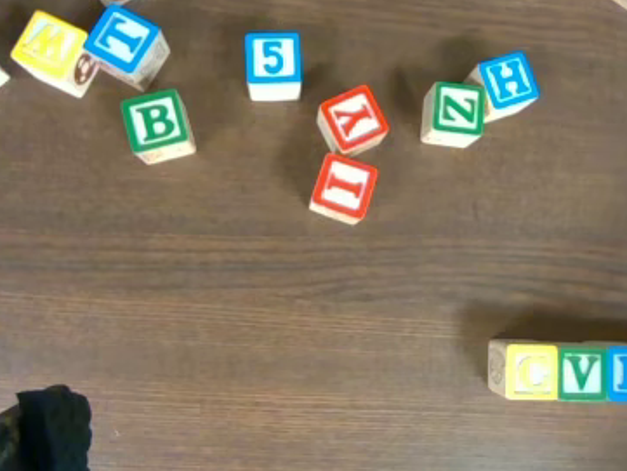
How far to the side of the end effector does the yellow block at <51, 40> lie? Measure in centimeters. 16.9 cm to the left
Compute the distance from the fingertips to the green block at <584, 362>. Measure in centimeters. 26.1 cm
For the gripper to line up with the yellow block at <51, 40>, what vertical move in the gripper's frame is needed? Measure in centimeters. 2.4 cm up
